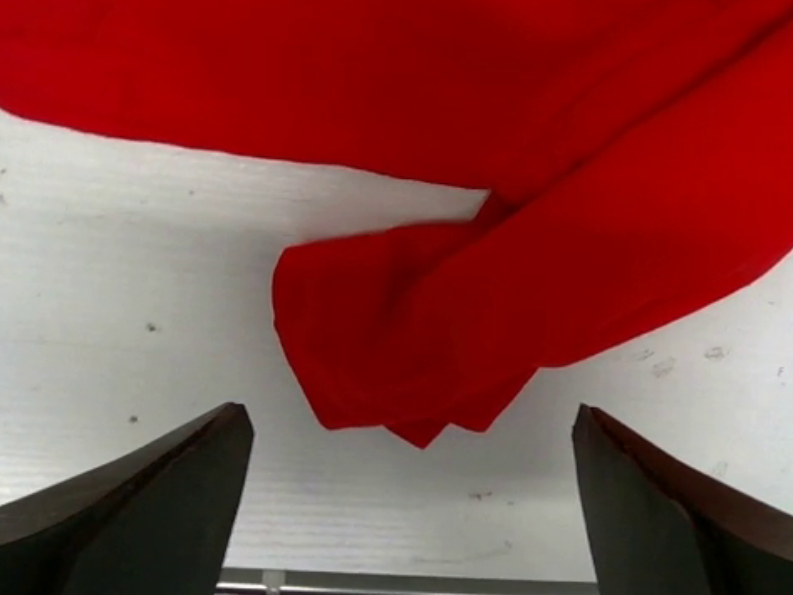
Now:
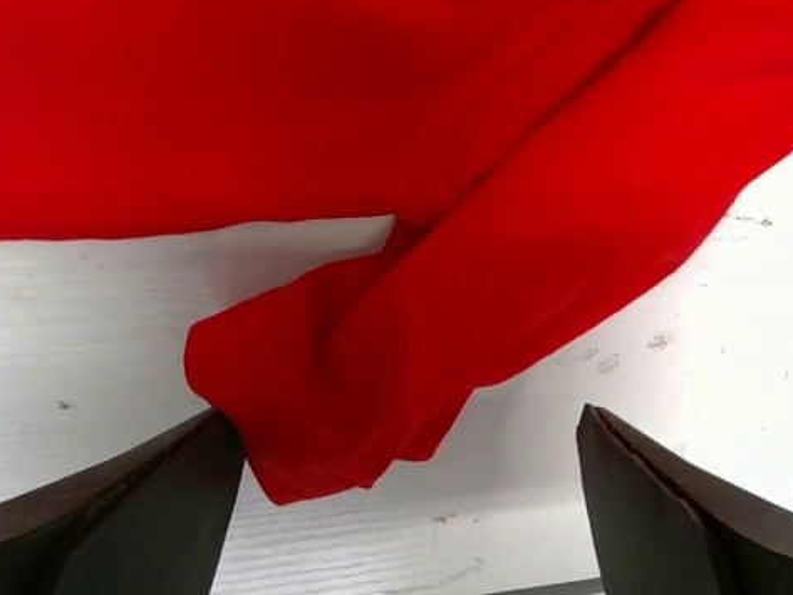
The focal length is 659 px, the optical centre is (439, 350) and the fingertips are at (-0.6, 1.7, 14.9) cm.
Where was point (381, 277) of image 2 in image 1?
[467, 245]
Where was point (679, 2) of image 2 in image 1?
[792, 19]
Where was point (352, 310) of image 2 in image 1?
[434, 272]
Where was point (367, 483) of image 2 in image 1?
[420, 442]
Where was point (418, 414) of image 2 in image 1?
[475, 383]
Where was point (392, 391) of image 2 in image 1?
[455, 355]
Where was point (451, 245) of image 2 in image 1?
[535, 225]
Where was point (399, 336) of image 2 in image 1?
[472, 303]
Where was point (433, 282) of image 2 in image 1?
[512, 257]
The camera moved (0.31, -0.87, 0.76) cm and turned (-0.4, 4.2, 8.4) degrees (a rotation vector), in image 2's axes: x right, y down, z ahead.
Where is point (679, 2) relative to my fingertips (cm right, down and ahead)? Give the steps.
In image 1: (792, 19)
Lens distortion: small
Without the rotation = (792, 19) rotated by (0.4, -4.2, -8.4) degrees = (683, -19)
Shift in y = -19 - 2 = -21 px
Pixels from centre = -19 - 350 = -369 px
Depth = (focal length * move down - pixels from centre * move ahead) / shift = (659 * (-0.87) - (-369) * 0.76) / (-21) = (-573.33 - (-280.44)) / (-21) = -292.89 / (-21) = 13.9 cm
Right of the camera = (x - centre x) * depth / focal length = (679 - 439) * 13.9 / 659 = 5.1 cm
Down from the camera = (y - centre y) * depth / focal length = (2 - 350) * 13.9 / 659 = -7.3 cm
From the fingertips = (right, down, depth) - fingertips = (5.1, -7.3, 13.9) - (-0.6, 1.7, 14.9) = (5.7, -9.0, -1.0) cm
Would closing now pinch that exact spot? no
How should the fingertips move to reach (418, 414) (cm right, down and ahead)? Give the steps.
In image 1: (475, 383)
Lens distortion: small
Without the rotation = (475, 383) rotated by (0.4, -4.2, -8.4) degrees = (431, 376)
Shift in y = 376 - 414 = -38 px
Pixels from centre = 376 - 350 = 26 px
Depth = (focal length * move down - pixels from centre * move ahead) / shift = (659 * (-0.87) - 26 * 0.76) / (-38) = (-573.33 - 19.76) / (-38) = -593.09 / (-38) = 15.6 cm
Right of the camera = (x - centre x) * depth / focal length = (418 - 439) * 15.6 / 659 = -0.5 cm
Down from the camera = (y - centre y) * depth / focal length = (414 - 350) * 15.6 / 659 = 1.5 cm
From the fingertips = (right, down, depth) - fingertips = (-0.5, 1.5, 15.6) - (-0.6, 1.7, 14.9) = (0.1, -0.2, 0.7) cm
Would closing now pinch that exact spot? maybe
